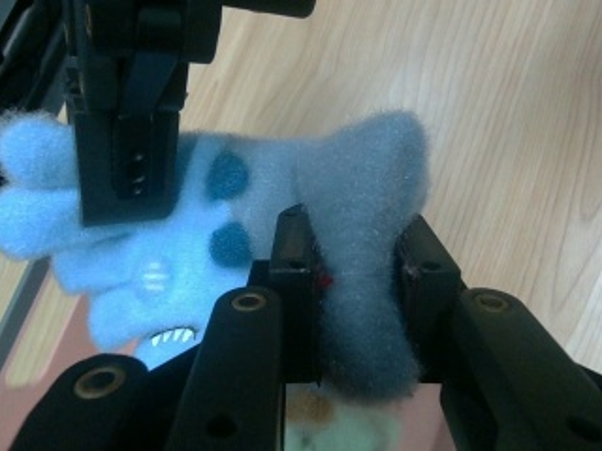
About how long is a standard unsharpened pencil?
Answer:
A standard unsharpened pencil is about 19 centimetres long.
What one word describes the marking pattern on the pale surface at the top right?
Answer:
Woodgrain
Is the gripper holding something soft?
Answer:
Yes, the gripper's fingers are closed around a soft plush item.
Can you tell how far the point seen at (194, 233) is from the camera? Tell me briefly.
Answer:
Somewhere near 12.6 cm.
camera to point (15, 94) distance pls
Tell me briefly.
Answer:
Around 169.0 cm.
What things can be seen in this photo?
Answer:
Black gripper, blue plush toy, wood-look surface
